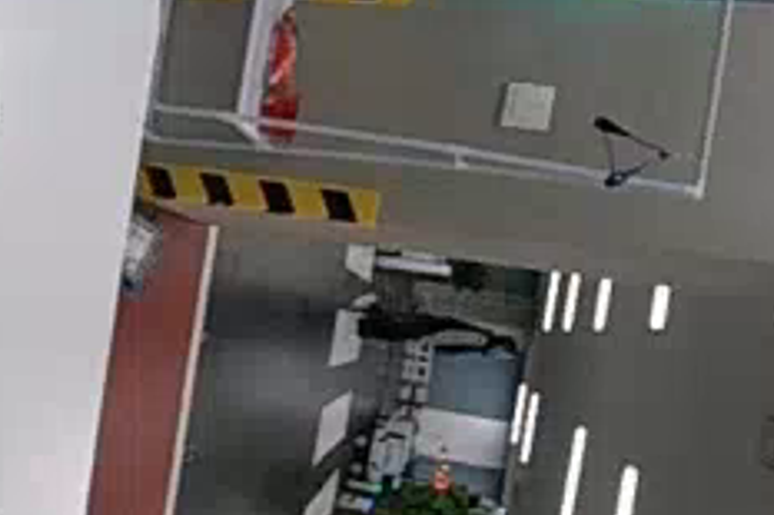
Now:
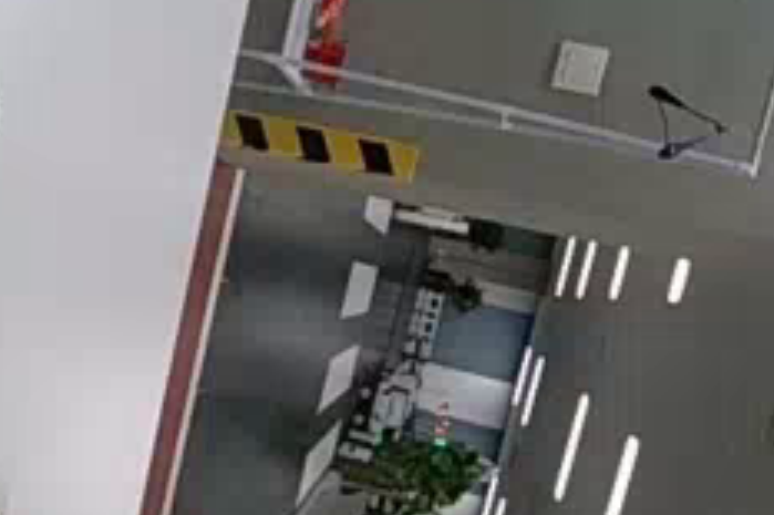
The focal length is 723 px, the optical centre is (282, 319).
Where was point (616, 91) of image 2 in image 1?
[564, 126]
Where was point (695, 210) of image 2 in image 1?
[651, 235]
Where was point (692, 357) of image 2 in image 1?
[680, 381]
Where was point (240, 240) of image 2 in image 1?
[218, 296]
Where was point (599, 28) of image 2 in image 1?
[545, 69]
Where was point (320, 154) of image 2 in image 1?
[284, 205]
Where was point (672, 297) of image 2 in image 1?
[655, 324]
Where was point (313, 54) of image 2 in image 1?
[269, 110]
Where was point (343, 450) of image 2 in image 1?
[343, 501]
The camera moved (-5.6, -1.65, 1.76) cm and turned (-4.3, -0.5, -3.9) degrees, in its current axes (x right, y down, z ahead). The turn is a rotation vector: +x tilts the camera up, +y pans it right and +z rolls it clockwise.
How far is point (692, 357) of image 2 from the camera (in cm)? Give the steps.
In image 1: (680, 381)
Lens distortion: small
With the camera's turn undone = (680, 381) rotated by (4.3, 0.5, 3.9) degrees = (683, 354)
Shift in x = 683 − 692 = -9 px, too small to triangulate
Depth ≈ 510.8 cm
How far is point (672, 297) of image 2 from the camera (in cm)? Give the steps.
In image 1: (655, 324)
Lens distortion: small
With the camera's turn undone = (655, 324) rotated by (4.3, 0.5, 3.9) degrees = (664, 295)
Shift in x = 664 − 672 = -8 px, too small to triangulate
Depth ≈ 587.6 cm
